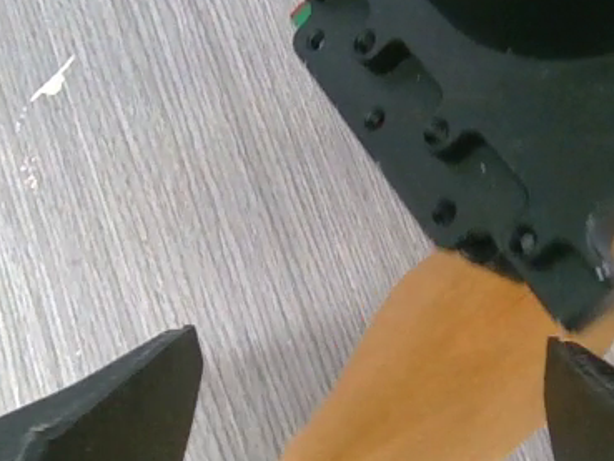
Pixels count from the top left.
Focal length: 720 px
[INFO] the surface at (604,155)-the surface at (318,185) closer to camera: the surface at (604,155)
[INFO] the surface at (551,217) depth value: 8.5 cm
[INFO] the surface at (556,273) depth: 8.8 cm
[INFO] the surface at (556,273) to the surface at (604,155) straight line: 1.6 cm
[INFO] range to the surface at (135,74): 29.5 cm
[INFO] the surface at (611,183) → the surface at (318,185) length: 20.6 cm
